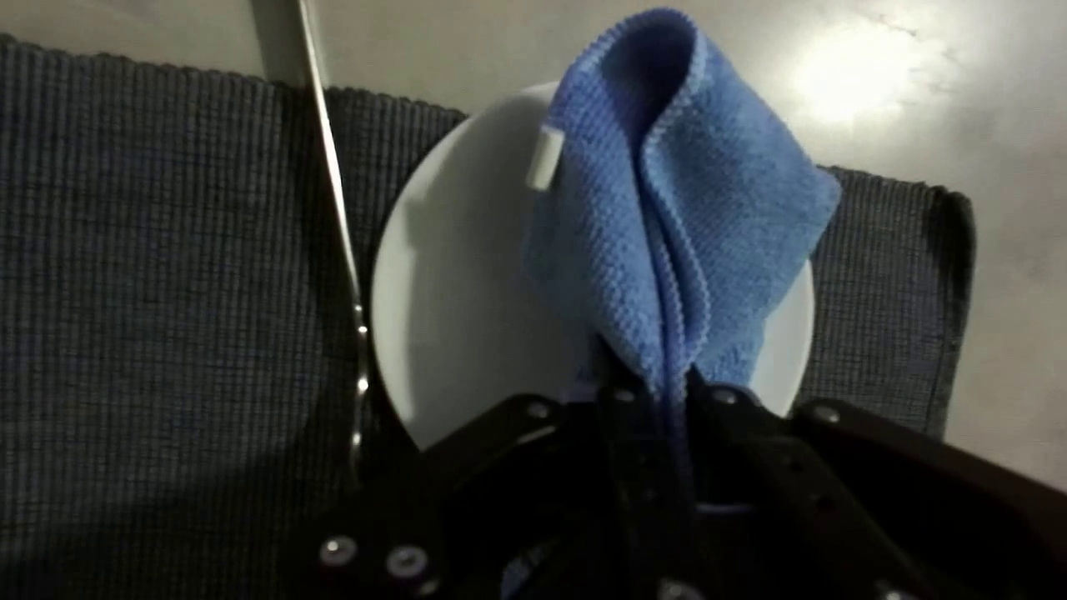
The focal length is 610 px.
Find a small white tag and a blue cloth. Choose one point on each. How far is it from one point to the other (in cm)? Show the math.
Small white tag: at (550, 138), depth ≈ 13.7 cm
Blue cloth: at (683, 211), depth ≈ 14.2 cm
Difference in the image plane ≈ 3.5 cm
Depth difference = 14.2 − 13.7 = 0.5 cm
Total distance = √(difference in the image plane² + depth difference²) = √(3.5² + 0.5²) = 3.5 cm
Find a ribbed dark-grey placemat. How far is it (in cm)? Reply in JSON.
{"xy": [176, 344], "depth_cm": 17.7}
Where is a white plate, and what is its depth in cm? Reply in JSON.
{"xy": [476, 347], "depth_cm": 18.5}
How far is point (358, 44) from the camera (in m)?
0.183
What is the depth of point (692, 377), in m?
0.138
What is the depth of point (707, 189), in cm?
14.3
